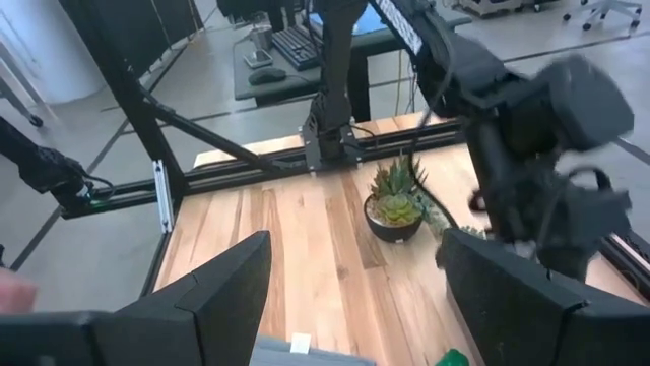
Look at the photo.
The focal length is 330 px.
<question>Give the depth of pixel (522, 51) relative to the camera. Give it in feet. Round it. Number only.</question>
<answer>11</answer>
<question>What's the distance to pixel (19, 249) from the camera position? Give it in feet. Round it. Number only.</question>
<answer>7</answer>
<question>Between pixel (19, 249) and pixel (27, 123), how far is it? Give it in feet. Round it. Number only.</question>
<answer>7</answer>
